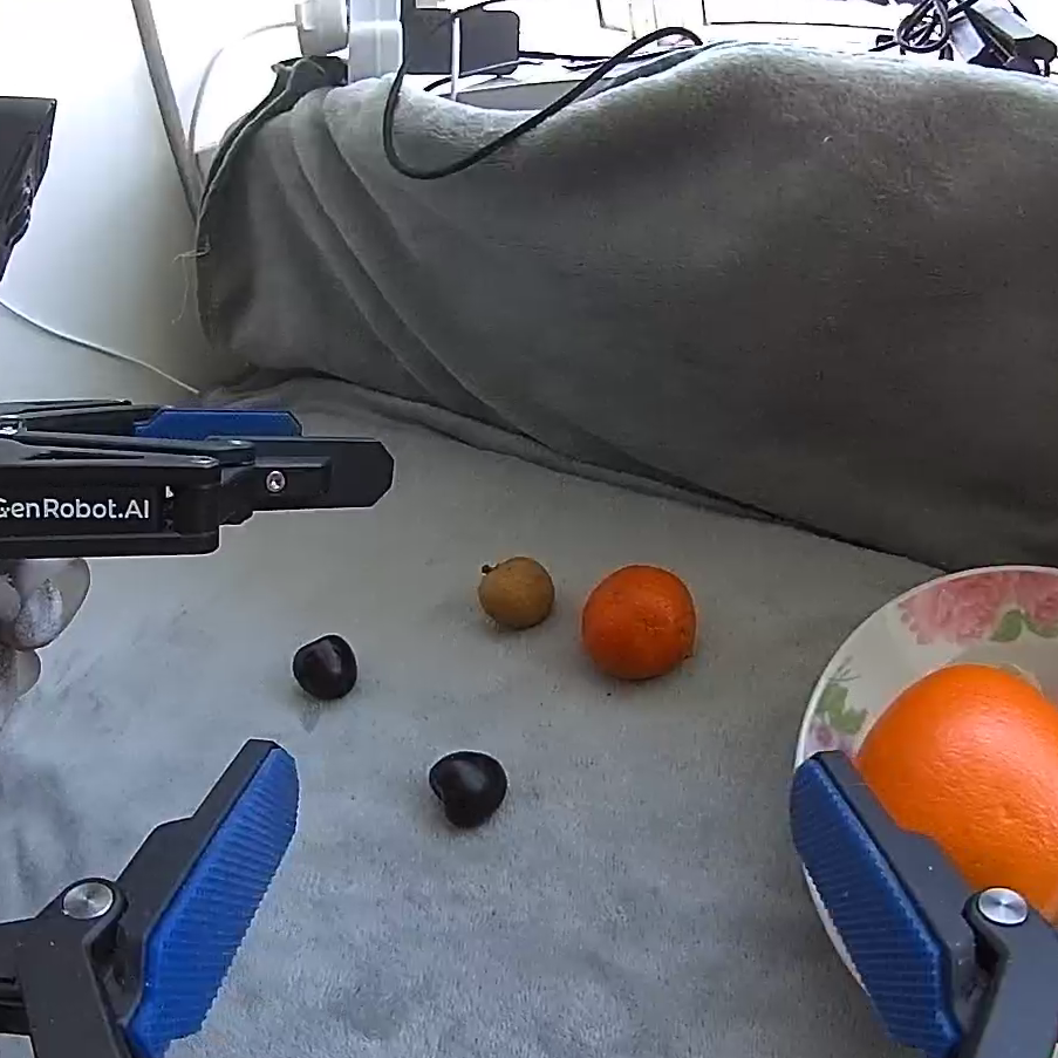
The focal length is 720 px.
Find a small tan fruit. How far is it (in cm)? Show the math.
Location: (517, 591)
Endpoints: (478, 593), (553, 593)
Apparent size = 553 - 478 = 75 px
Physical size ~ 2.8 cm
Distance from the camera = focal length * physical size / apparent size = 720 * 2.8 / 75 = 26.9 cm
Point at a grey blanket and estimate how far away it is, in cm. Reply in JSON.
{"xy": [946, 316], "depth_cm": 20.3}
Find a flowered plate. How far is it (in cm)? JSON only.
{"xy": [1050, 622], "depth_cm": 20.9}
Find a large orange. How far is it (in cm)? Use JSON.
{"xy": [973, 760], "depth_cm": 12.7}
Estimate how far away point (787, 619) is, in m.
0.262
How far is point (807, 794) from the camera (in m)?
0.107
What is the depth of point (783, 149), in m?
0.197
